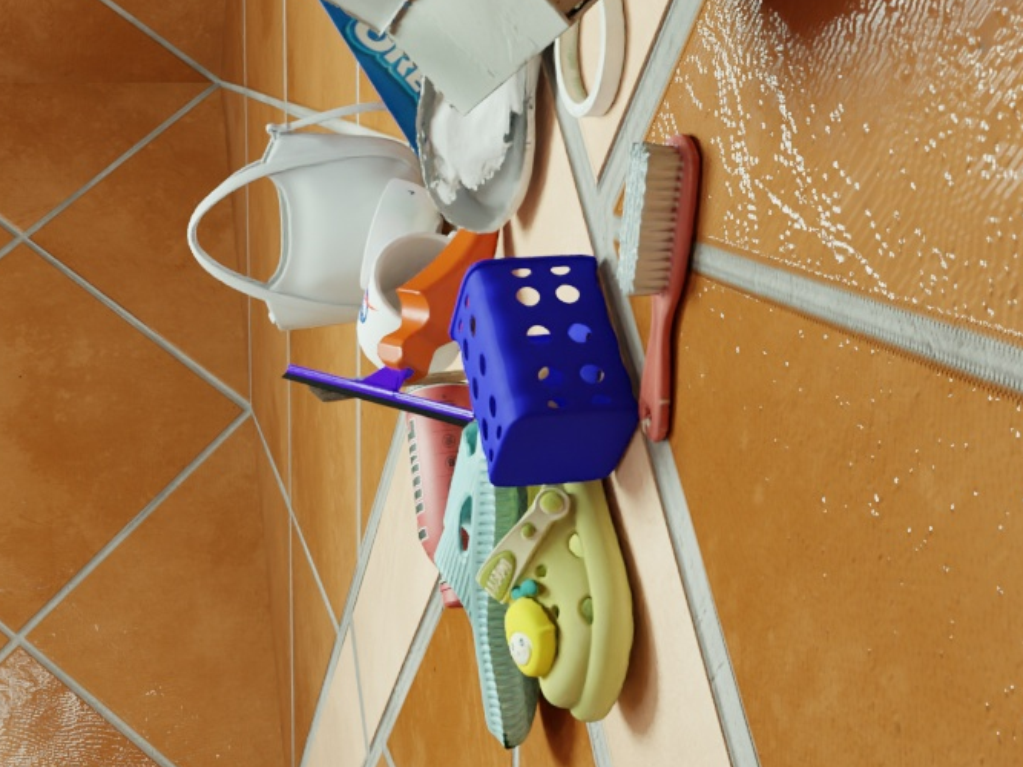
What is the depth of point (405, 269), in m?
1.124
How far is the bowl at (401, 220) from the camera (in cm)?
125.2
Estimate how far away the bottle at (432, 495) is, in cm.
113.0
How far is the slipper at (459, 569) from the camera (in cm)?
97.8
